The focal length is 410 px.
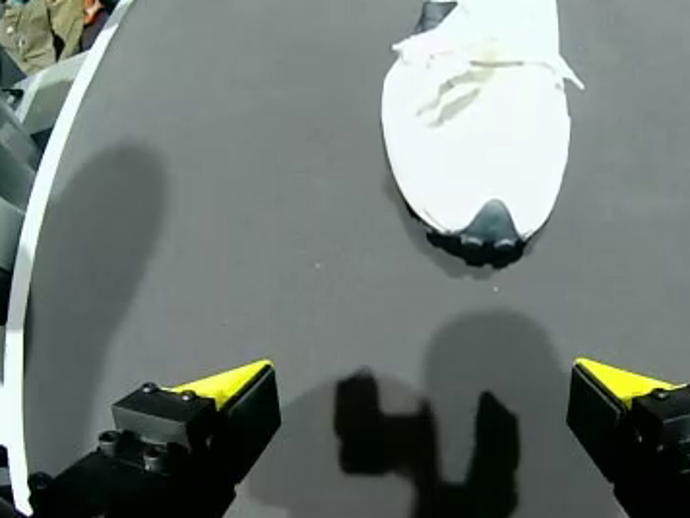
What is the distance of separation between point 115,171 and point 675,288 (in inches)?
15.87

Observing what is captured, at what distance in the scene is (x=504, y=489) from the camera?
0.176 m

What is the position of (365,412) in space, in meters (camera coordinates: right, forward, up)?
(0.008, 0.202, -0.079)

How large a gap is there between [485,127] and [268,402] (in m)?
0.154

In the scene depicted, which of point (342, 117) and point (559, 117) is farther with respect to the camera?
point (342, 117)

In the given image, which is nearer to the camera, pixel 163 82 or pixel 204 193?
pixel 204 193

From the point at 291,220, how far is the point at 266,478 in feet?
0.488

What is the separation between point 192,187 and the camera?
10.46 inches

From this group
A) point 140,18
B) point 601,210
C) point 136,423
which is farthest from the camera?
point 140,18

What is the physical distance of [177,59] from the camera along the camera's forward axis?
12.52 inches

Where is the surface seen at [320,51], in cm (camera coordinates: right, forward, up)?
(-2.4, 28.7, 15.7)

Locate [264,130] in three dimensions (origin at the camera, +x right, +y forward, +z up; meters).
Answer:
(-0.057, 0.270, 0.086)

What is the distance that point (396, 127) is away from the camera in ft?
0.666

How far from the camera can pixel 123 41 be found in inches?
13.84

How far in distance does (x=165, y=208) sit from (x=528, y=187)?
22.8cm

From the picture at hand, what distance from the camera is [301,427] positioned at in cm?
20.5

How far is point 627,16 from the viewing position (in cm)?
26.1

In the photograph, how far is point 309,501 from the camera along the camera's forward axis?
192 millimetres

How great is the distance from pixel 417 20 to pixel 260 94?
13.7cm

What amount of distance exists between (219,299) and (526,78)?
0.682 ft

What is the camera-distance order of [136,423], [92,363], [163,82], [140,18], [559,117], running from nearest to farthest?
[136,423]
[559,117]
[92,363]
[163,82]
[140,18]

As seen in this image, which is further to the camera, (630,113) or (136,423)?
(630,113)

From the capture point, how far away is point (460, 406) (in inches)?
7.67
